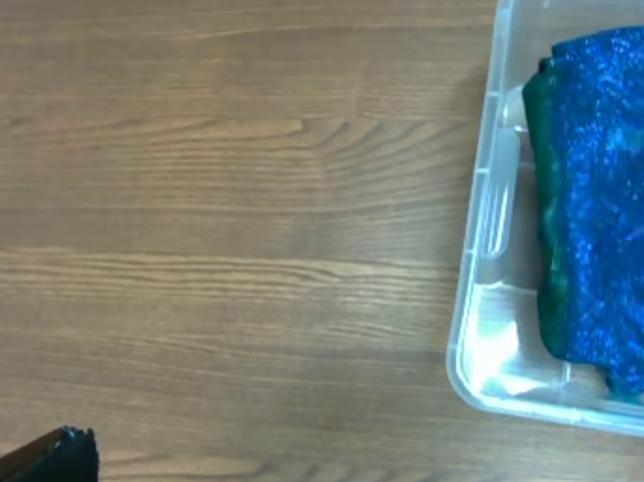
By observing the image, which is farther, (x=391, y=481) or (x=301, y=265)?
(x=301, y=265)

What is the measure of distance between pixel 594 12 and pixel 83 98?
1.464 ft

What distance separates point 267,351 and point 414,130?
222mm

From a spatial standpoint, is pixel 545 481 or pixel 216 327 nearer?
pixel 545 481

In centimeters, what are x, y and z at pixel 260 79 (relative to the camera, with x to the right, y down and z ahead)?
(-5.4, -14.4, 55.6)

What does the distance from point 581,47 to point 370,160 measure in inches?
7.90

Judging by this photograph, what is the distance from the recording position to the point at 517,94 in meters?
0.41

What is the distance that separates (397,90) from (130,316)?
29.8cm

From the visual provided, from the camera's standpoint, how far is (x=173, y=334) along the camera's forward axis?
0.52m

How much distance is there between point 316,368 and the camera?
19.38 inches

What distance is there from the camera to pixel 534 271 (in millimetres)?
467

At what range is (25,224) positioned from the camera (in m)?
0.57

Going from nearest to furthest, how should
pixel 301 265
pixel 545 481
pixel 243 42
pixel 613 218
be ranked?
pixel 613 218 < pixel 545 481 < pixel 301 265 < pixel 243 42

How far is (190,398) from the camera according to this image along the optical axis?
20.02 inches

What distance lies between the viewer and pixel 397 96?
52.7 centimetres

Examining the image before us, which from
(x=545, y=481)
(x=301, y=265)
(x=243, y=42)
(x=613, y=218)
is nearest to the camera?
(x=613, y=218)

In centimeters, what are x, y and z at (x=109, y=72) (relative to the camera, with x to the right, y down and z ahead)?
(-19.4, -15.6, 58.9)

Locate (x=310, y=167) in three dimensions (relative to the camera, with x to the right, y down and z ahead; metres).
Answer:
(-0.008, -0.063, 0.529)

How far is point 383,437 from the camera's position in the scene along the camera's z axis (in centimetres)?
47.0

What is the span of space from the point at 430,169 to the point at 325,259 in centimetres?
11.6

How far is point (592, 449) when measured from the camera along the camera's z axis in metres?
0.44

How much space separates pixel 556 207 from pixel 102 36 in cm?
45.4

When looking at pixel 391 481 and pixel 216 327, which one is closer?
pixel 391 481
